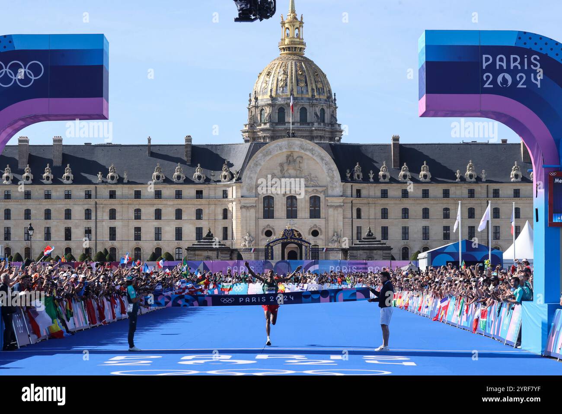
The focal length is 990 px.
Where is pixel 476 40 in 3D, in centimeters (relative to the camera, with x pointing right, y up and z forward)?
(438, 371, 2227)

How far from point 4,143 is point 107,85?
8.78ft

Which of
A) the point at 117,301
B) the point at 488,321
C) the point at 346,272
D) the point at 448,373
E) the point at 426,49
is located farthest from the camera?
the point at 346,272

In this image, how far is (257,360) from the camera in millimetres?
19953

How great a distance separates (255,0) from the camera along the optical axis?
19688 mm

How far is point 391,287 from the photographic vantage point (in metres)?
22.2

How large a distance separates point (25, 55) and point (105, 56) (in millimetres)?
1818

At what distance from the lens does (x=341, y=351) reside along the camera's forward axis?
22.1 metres

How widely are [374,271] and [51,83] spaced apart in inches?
2099

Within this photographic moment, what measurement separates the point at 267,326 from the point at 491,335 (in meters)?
6.34

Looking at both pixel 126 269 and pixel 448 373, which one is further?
pixel 126 269

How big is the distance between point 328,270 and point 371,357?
56290 mm

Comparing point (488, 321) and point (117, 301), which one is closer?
point (488, 321)

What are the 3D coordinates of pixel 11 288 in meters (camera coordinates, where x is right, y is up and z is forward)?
(-6.45, -1.94, 23.80)

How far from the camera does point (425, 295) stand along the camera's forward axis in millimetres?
38875

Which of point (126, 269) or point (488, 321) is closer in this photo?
point (488, 321)

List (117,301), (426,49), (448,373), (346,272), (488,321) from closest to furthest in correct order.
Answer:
(448,373) → (426,49) → (488,321) → (117,301) → (346,272)

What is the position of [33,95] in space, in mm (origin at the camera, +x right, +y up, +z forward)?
(-5620, 2542, 22625)

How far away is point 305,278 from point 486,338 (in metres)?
36.2

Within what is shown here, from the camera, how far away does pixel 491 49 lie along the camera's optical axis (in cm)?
2219

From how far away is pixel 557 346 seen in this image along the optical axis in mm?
20344

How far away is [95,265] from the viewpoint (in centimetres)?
6456

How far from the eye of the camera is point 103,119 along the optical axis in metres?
23.4
